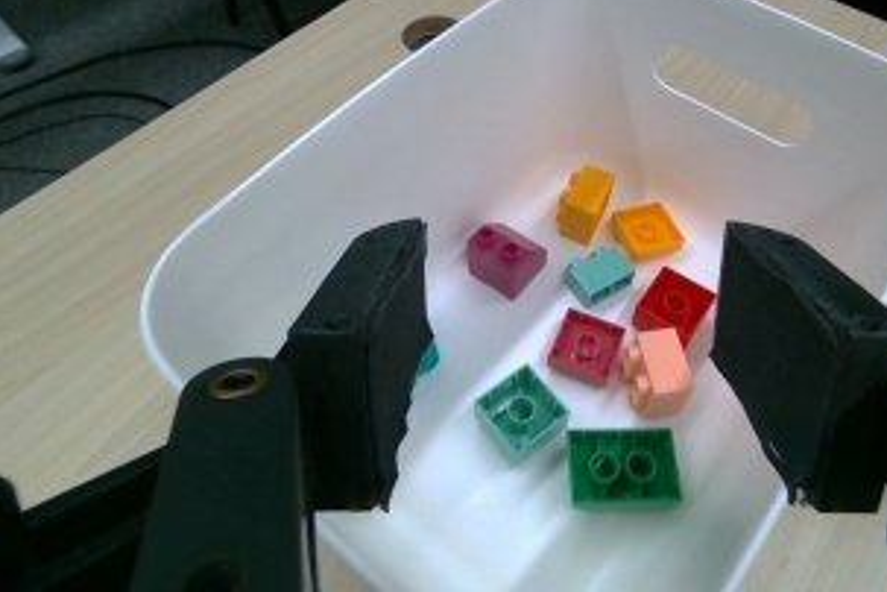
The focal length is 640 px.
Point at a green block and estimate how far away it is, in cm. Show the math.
Location: (622, 461)
Edges: (569, 468), (677, 468)
Size in the image = 677 - 569 = 108 px
True size ≈ 4.7 cm
Depth = focal length * true size / size in the image = 640 * 4.7 / 108 = 27.9 cm
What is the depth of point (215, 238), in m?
0.202
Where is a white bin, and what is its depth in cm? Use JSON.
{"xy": [622, 68], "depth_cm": 33.8}
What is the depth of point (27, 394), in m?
0.316
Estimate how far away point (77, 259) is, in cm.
36.3
